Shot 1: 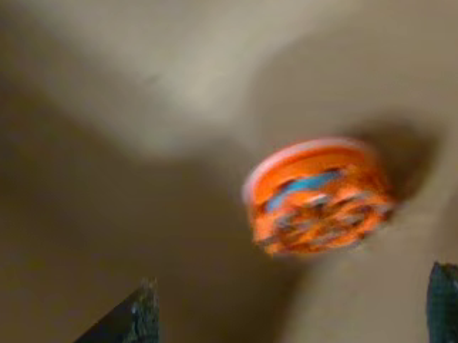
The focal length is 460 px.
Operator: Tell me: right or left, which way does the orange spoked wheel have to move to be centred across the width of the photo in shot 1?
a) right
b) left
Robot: b
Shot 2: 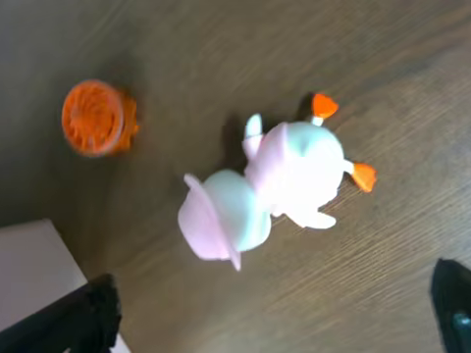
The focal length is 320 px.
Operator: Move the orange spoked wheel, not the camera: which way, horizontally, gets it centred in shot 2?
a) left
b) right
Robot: b
